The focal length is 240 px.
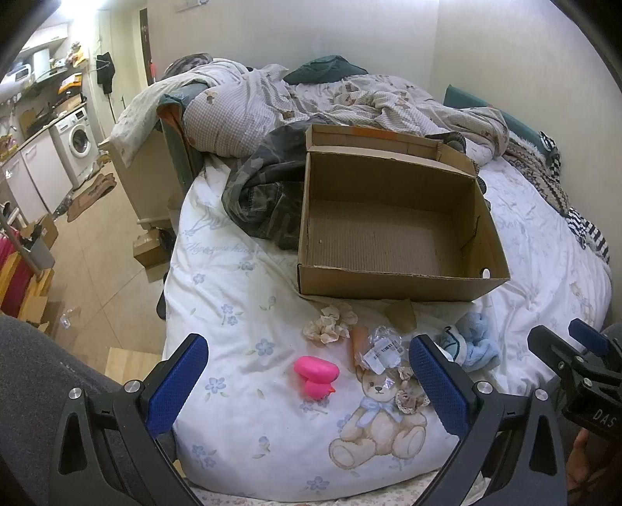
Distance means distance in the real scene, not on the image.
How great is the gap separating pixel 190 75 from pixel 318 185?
64.6 cm

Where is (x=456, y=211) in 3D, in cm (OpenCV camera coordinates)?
(27.6, -9.8, 37.8)

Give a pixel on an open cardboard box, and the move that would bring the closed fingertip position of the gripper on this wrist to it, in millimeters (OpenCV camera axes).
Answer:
[393,241], offset (138, -72, 240)

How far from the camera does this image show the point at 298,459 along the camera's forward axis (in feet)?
0.614

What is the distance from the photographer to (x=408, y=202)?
0.390 m

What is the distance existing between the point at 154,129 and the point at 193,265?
590 mm

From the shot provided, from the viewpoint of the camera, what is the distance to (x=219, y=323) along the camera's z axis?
0.944 ft

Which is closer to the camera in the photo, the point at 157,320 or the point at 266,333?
the point at 266,333

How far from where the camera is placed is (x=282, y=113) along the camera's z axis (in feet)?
1.921

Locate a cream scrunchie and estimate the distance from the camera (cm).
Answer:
(331, 328), 26.1 cm

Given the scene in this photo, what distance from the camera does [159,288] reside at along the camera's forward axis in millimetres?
878

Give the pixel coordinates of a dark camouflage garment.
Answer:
(264, 199)

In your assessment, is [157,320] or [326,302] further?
[157,320]

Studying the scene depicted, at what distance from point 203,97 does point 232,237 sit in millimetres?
383

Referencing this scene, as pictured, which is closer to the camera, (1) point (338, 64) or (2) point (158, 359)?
(2) point (158, 359)

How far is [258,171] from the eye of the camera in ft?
1.309

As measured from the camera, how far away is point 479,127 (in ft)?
2.187

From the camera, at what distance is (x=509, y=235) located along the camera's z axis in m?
0.414

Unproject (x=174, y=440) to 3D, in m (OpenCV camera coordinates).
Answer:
(-0.150, 0.197, 0.182)

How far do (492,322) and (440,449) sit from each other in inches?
7.96
